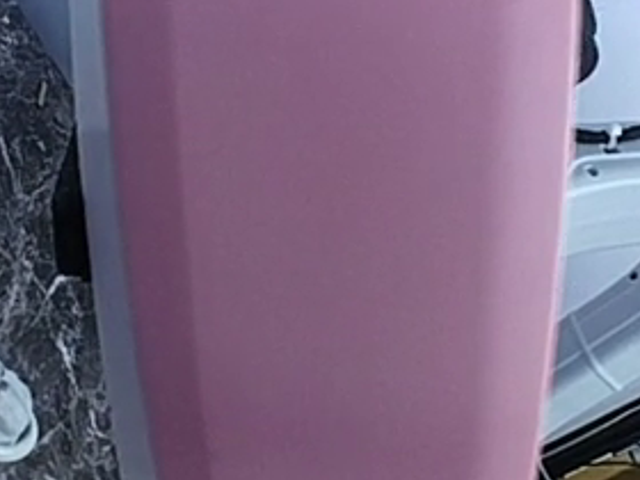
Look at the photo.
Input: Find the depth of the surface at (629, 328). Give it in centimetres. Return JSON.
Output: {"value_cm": 45.5}
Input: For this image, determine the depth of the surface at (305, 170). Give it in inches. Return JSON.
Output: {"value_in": 2.0}
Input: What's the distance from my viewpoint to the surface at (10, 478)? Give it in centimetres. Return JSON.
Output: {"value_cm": 31.4}
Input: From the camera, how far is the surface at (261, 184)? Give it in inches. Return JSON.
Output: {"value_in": 2.0}
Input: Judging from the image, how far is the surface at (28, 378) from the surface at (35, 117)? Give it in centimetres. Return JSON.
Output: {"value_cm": 20.0}
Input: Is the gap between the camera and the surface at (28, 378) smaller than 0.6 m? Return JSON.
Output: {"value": true}
